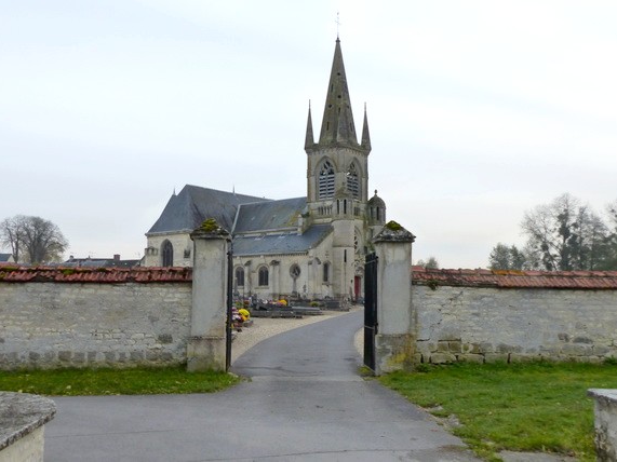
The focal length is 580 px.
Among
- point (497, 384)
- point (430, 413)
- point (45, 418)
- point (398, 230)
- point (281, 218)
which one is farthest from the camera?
point (281, 218)

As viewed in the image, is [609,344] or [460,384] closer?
[460,384]

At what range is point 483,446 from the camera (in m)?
6.21

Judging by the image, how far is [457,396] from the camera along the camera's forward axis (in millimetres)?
8746

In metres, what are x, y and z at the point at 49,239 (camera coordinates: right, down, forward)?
(-31.89, 0.99, 71.89)

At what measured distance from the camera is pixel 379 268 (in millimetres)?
11680

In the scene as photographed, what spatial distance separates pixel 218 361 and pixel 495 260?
60.6 metres

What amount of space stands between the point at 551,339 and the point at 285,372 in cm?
559

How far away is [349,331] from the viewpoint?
23.6m

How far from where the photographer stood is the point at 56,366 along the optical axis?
11281 mm

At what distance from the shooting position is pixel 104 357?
1135 cm

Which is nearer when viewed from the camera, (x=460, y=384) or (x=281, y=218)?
(x=460, y=384)

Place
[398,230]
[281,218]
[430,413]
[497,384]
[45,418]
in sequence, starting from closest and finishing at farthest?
[45,418]
[430,413]
[497,384]
[398,230]
[281,218]

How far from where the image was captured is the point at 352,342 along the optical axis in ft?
62.5

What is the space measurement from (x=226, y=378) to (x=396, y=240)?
424 cm

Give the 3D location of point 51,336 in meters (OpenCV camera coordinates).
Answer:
(-4.97, 2.04, 11.30)

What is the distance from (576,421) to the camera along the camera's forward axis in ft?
22.6

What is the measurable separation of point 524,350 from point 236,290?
4482 cm

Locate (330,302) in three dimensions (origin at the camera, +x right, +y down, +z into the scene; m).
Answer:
(1.65, 5.47, 44.01)

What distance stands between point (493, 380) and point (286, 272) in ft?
149

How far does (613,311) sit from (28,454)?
1153 cm

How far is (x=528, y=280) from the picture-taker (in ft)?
39.6

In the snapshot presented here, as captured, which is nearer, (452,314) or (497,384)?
(497,384)
